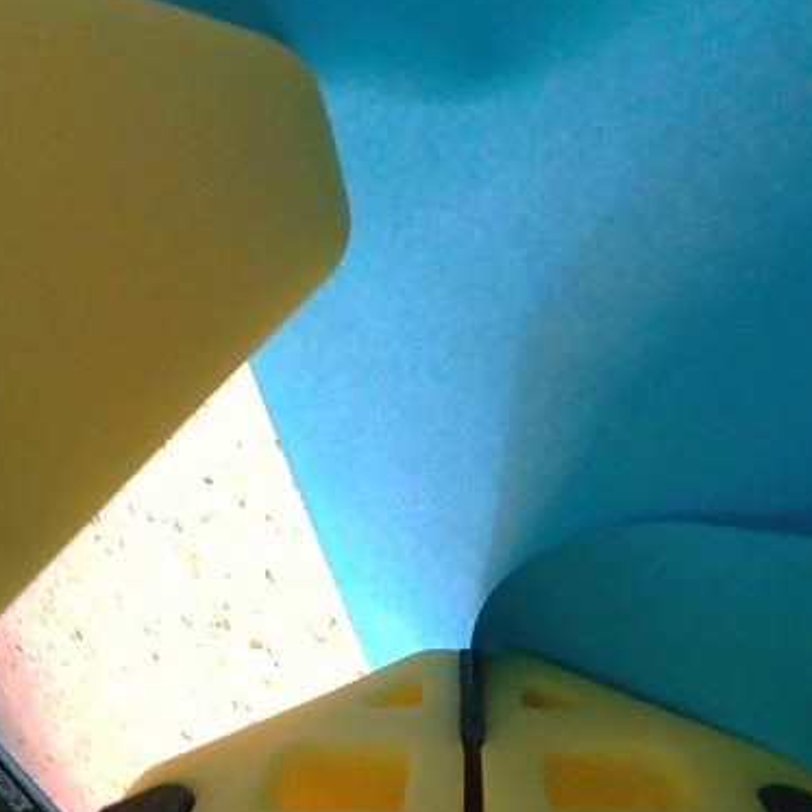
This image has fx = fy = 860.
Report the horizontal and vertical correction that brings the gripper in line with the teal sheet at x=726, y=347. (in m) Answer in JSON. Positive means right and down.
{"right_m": 0.019, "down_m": -0.046}
